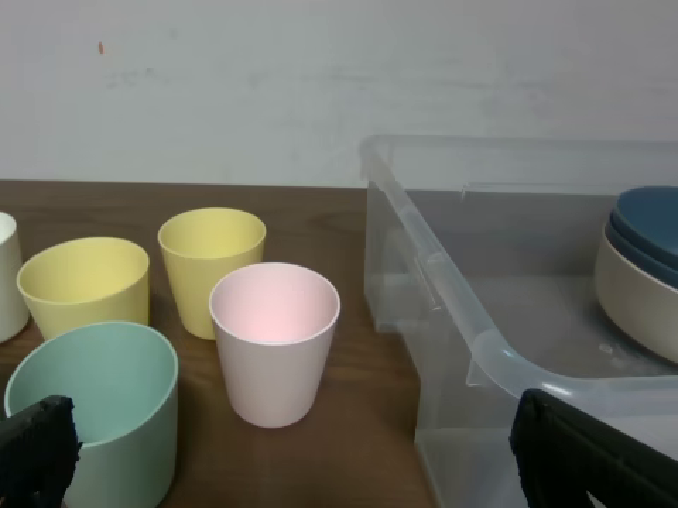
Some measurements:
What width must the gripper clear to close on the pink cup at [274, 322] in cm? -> 6.5 centimeters wide.
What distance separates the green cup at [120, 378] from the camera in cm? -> Maybe 25.7 centimeters.
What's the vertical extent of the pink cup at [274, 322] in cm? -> Its top is 8.3 centimeters up.
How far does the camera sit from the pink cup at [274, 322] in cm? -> 31.2 centimeters.
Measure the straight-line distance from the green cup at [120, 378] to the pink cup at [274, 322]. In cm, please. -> Straight line: 10.4 centimeters.
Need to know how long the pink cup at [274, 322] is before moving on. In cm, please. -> 10.0 centimeters end to end.
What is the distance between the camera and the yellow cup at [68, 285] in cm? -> The yellow cup at [68, 285] sits about 31.5 centimeters away.
